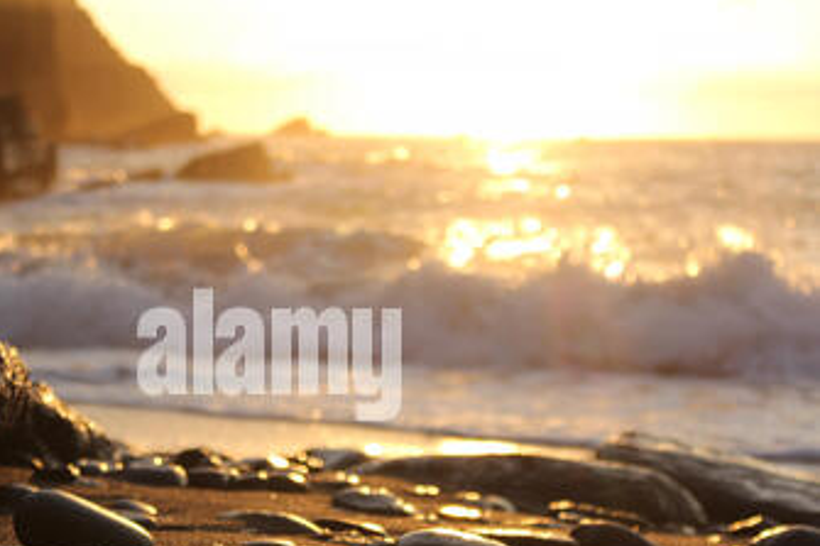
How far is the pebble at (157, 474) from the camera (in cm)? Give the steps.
Edges: (118, 474), (187, 477)
Real size ≈ 26.5 cm
Size in the image = √((187 - 118)² + (477 - 474)²) = 69 px
Focal length ≈ 1250 px
Distance = focal length · real size / size in the image = 1250 · 26.5 / 69 = 480.1 cm
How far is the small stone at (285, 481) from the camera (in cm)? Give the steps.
Edges: (267, 481), (307, 483)
Real size ≈ 16.3 cm
Size in the image = √((307 - 267)² + (483 - 481)²) = 40 px
Distance = focal length · real size / size in the image = 1250 · 16.3 / 40 = 509.4 cm
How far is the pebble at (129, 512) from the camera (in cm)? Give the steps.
Edges: (109, 502), (158, 526)
Real size ≈ 17.7 cm
Size in the image = √((158 - 109)² + (526 - 502)²) = 55 px
Distance = focal length · real size / size in the image = 1250 · 17.7 / 55 = 402.3 cm
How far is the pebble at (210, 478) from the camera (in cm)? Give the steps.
Edges: (187, 478), (234, 478)
Real size ≈ 18.4 cm
Size in the image = 234 - 187 = 47 px
Distance = focal length · real size / size in the image = 1250 · 18.4 / 47 = 489.4 cm
